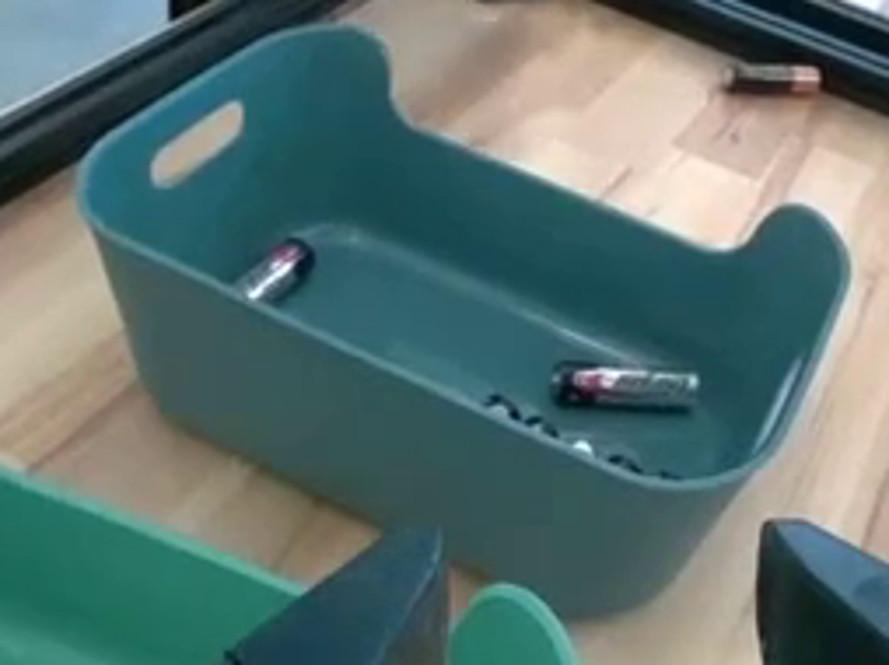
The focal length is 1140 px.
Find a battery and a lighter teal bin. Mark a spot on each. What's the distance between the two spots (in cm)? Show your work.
Battery: pixel (586, 386), depth ≈ 38.0 cm
Lighter teal bin: pixel (484, 278), depth ≈ 41.7 cm
Gap in the image plane ≈ 5.3 cm
Depth gap = 41.7 - 38.0 = 3.7 cm
Distance = sqrt(gap in the image plane^2 + depth gap^2) = sqrt(5.3^2 + 3.7^2) = 6.5 cm
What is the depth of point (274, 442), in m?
0.328
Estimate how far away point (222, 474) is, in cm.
34.2
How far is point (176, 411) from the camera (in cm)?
34.2
